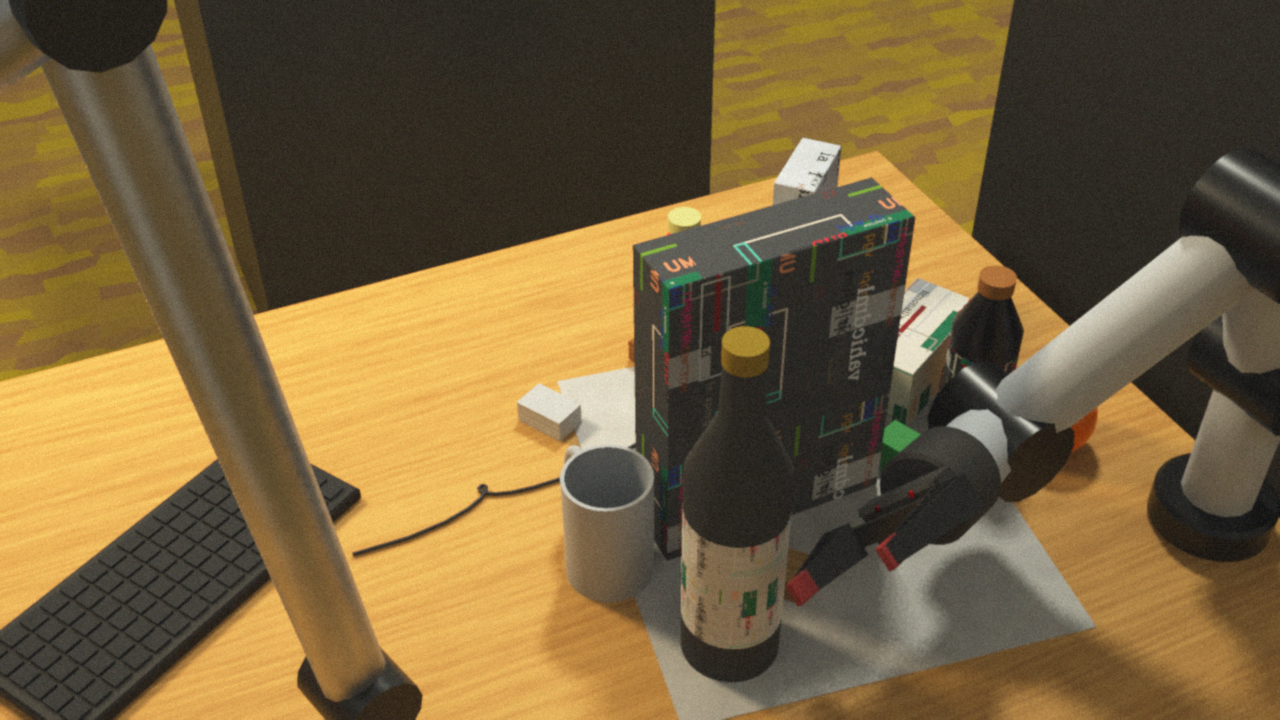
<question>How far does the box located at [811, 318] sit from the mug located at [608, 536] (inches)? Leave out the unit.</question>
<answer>8.8</answer>
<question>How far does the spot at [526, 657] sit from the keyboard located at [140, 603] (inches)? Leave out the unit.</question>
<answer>12.0</answer>
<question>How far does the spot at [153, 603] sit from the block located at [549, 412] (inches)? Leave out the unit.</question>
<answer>14.4</answer>
